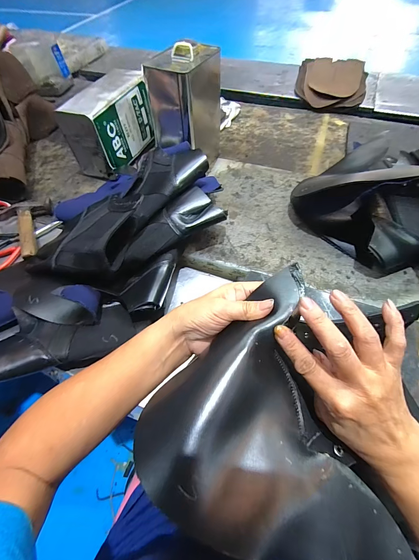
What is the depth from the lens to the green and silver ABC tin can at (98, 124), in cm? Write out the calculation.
Opposite edges: (66, 140), (147, 91)
Real size parallel to the image plane: about 23.0 cm
Apparent size = sqrt((147 - 66)^2 + (140 - 91)^2) = 95 px
Focal length: about 270 px
Distance from the camera = focal length * real size / apparent size = 270 * 23.0 / 95 = 65.4 cm
